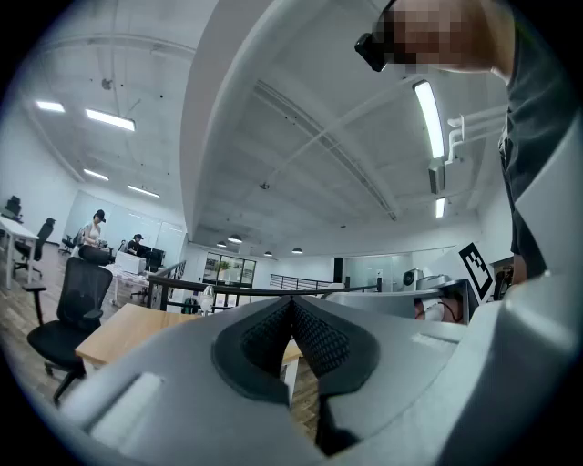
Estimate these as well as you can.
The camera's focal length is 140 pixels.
The lamp at <208, 298> — depth? No need to be exact. Use a full sentence.
The distance from the camera to the lamp at <208, 298> comes out to 0.6 metres.
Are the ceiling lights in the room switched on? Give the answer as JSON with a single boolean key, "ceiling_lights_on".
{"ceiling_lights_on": true}
Could you estimate how far pixel <358, 218> is from the camera? No need to be exact. Use a full sentence.
The distance from the camera to pixel <358, 218> is 5.3 metres.
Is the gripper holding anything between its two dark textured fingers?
No, nothing is held.
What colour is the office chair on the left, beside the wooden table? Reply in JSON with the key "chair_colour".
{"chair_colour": "black"}
